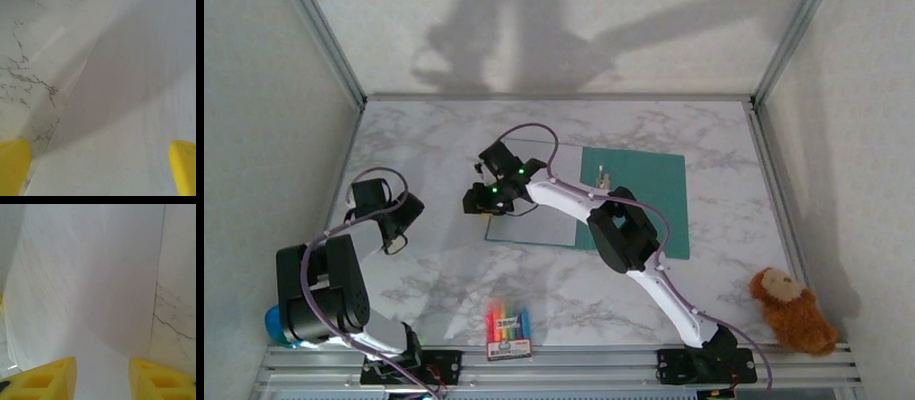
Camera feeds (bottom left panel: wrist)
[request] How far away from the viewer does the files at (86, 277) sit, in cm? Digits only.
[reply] 11.1
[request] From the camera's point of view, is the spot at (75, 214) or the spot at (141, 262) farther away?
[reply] spot at (75, 214)
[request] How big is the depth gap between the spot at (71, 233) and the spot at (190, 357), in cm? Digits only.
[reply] 4.3
